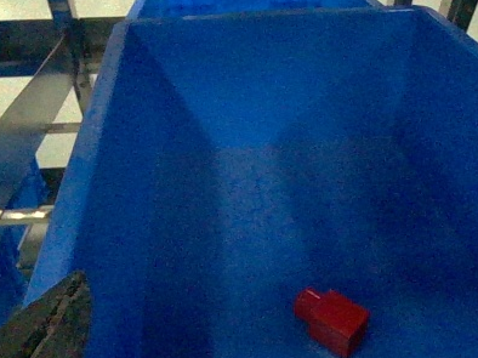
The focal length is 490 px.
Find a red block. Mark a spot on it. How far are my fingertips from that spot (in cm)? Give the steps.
Where the fingertips would meet: at (288, 290), depth ≈ 10.1 cm
Red block: at (334, 318), depth ≈ 37.7 cm
Ahead = object depth - fingertip depth = 37.7 - 10.1 = 27.6 cm
Right of the fingertips ≈ 6.0 cm
Down from the fingertips ≈ 8.4 cm
Straight-line distance = √(ahead² + right² + down²) = √(27.6² + 6.0² + 8.4²) = 29.5 cm
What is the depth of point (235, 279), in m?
0.456
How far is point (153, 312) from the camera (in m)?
0.427
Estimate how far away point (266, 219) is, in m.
0.522
